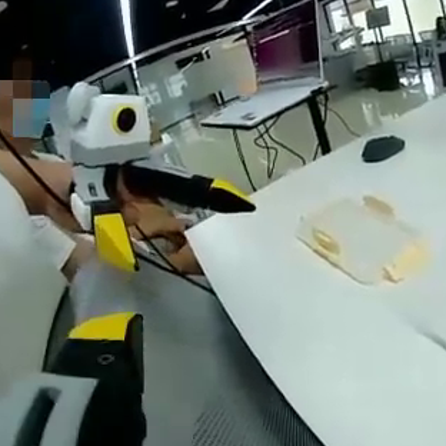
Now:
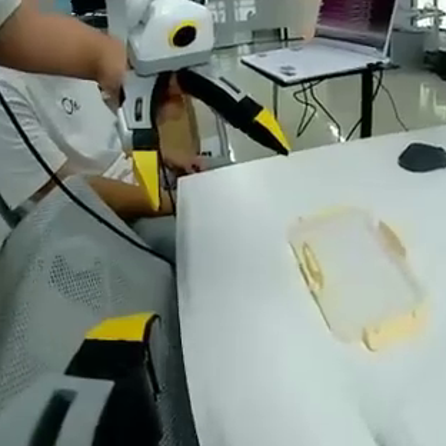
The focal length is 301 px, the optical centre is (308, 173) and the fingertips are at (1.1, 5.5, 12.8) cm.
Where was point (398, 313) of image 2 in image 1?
[404, 248]
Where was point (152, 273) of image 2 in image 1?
[202, 305]
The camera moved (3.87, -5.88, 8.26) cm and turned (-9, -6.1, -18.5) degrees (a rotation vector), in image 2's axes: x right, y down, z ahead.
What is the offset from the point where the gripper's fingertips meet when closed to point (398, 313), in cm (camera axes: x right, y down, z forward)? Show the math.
Match in image 1: (404, 248)
Lens distortion: too large to triangulate
Depth ≈ 26.9 cm
Right of the camera ≈ 9.0 cm
Down from the camera ≈ 14.0 cm
From the fingertips = (right, down, depth) - fingertips = (9.0, 14.0, 26.9) - (1.1, 5.5, 12.8) = (7.9, 8.5, 14.1) cm
Between the fingers? no
